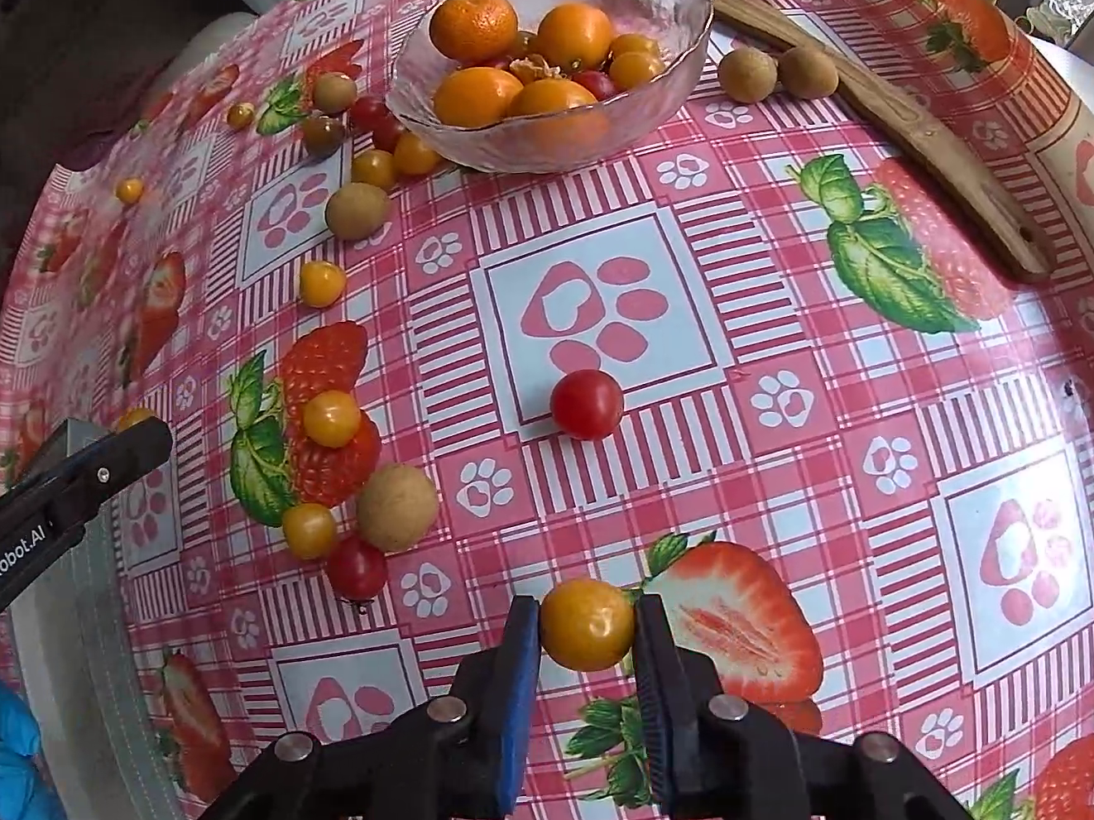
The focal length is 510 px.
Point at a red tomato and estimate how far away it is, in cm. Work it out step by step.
Position in the image: (587, 405)
Edges: (549, 405), (624, 405)
Apparent span = 624 − 549 = 75 px
Actual span ≈ 2.2 cm
Distance = focal length × actual span / apparent span = 510 × 2.2 / 75 = 15.0 cm
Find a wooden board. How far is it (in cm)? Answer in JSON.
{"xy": [927, 136], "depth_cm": 13.6}
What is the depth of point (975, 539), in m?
0.131
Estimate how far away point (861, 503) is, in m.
0.141
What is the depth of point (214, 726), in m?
0.181
